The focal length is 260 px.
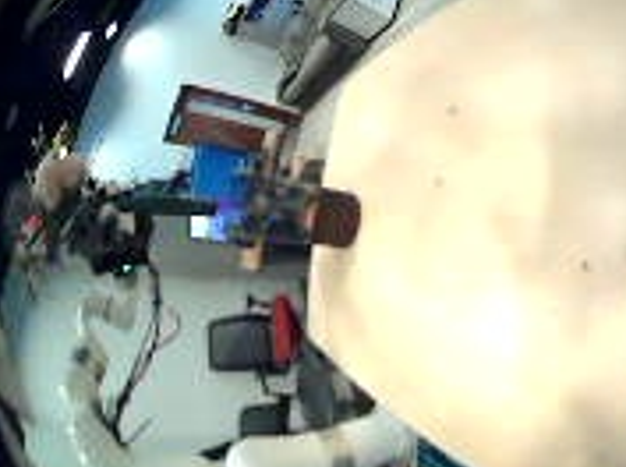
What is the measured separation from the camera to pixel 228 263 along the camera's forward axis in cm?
283.7

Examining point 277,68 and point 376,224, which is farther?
point 277,68

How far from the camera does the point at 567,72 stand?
163 mm

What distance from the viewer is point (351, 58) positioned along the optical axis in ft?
9.639

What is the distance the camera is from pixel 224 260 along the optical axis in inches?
111.31

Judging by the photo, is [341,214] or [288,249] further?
[288,249]

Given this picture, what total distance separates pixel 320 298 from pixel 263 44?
15.786ft

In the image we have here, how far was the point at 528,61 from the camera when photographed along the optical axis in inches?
8.33

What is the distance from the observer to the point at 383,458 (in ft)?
1.223

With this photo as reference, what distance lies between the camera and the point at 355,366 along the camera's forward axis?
0.508 meters

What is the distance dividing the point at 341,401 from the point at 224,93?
4199 millimetres

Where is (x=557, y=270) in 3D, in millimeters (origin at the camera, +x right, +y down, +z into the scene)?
(212, 33, 166)

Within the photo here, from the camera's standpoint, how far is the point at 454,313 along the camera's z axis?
282mm

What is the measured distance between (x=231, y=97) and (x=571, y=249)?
181.29 inches

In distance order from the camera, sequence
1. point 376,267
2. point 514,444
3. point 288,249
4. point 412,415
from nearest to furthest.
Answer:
point 514,444 < point 412,415 < point 376,267 < point 288,249

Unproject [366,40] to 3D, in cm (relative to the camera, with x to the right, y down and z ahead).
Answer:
(35.8, -206.2, 253.0)

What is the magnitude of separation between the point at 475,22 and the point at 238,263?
283.7cm

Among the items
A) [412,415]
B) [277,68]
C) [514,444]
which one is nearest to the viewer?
[514,444]

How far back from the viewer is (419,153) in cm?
38.7

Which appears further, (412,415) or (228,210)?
(228,210)

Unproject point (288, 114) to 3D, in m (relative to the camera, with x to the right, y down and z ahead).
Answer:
(-0.497, -1.837, 4.282)

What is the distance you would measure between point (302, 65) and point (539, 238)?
403.9cm

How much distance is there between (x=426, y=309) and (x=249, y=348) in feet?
6.803
